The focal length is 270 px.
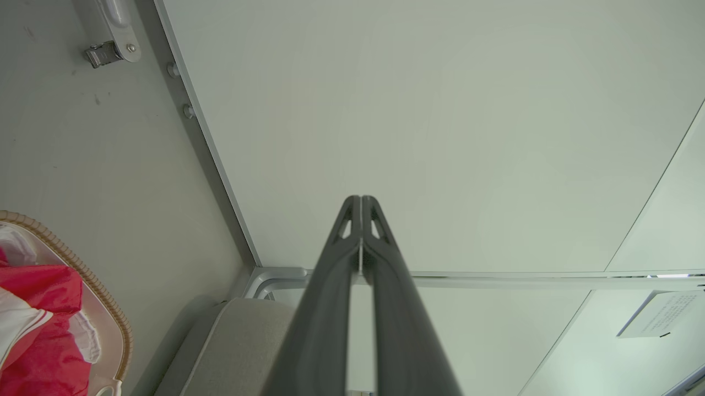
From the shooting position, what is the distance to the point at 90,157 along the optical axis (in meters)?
0.45

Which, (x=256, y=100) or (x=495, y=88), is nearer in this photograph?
(x=495, y=88)

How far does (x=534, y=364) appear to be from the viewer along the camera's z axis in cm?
105.0

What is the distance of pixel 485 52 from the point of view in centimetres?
49.6

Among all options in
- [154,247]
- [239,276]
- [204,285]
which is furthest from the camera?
[239,276]

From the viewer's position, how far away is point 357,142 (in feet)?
2.09

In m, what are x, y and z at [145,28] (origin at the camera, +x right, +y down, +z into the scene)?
(-0.453, -0.348, 0.560)

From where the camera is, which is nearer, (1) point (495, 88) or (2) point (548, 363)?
(1) point (495, 88)

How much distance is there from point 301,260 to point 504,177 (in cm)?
63.9

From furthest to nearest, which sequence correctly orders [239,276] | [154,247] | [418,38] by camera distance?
[239,276]
[154,247]
[418,38]

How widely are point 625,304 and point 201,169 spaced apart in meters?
1.35

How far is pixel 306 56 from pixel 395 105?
0.21m

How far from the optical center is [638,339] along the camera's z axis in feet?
2.93

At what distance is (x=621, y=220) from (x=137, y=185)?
1.14m

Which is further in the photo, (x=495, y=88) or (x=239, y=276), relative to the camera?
(x=239, y=276)

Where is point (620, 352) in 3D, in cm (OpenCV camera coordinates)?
(100.4, 62.4, 94.9)

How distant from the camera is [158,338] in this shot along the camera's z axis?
57.8 centimetres

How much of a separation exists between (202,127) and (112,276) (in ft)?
1.20

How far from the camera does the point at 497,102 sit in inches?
21.32

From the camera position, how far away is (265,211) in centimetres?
77.8

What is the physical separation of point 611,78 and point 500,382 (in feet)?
4.20

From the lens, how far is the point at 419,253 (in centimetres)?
80.9

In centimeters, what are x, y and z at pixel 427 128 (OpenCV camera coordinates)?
(16.3, -13.2, 59.2)
